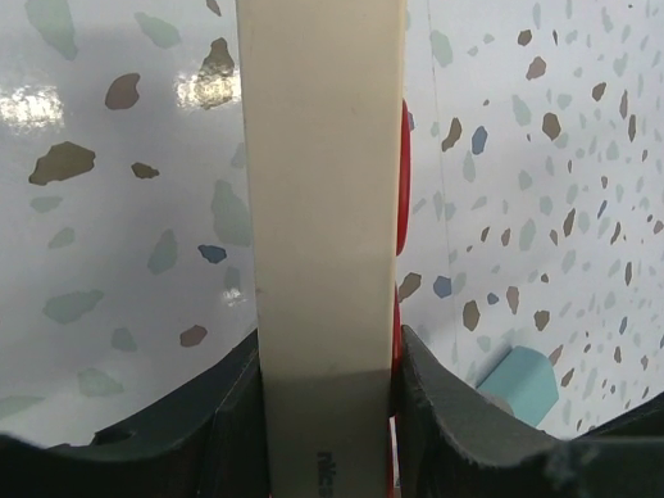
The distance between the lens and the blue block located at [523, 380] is 29.4 centimetres.
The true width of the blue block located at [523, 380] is 4.3 centimetres.
